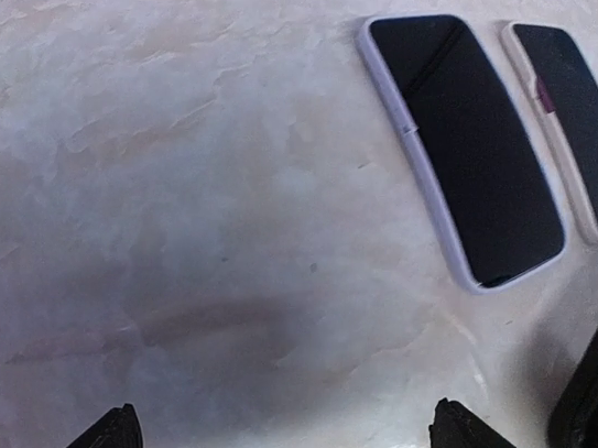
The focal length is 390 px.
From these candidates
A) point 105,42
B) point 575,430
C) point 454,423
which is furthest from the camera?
point 105,42

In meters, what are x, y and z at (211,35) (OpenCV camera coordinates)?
(-0.044, -0.098, 0.182)

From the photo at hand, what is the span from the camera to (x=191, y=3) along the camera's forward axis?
0.610ft

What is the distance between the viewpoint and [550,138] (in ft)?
0.645

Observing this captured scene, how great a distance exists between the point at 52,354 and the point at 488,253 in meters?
0.199

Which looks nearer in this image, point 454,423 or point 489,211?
point 454,423

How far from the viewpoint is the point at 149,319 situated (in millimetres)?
148

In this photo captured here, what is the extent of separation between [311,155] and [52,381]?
154 millimetres

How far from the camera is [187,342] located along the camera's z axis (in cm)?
14.8

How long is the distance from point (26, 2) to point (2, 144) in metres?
0.104

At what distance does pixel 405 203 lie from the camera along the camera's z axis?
175mm

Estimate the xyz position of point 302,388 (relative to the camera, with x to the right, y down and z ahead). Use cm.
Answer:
(0.2, 6.7, 15.0)

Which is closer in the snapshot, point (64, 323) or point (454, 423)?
point (454, 423)

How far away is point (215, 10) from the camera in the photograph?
18.7 cm

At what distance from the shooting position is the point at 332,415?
149 millimetres

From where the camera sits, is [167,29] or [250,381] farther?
[167,29]

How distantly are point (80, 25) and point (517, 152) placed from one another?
0.245m

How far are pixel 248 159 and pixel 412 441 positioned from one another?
5.79 inches

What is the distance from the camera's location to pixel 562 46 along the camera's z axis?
209mm

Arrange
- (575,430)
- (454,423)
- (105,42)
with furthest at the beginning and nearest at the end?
1. (105,42)
2. (575,430)
3. (454,423)

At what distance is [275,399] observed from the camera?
14.8 cm

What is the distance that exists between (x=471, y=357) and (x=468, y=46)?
0.164m

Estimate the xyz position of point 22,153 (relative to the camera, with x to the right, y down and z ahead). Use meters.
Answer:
(-0.134, -0.036, 0.154)
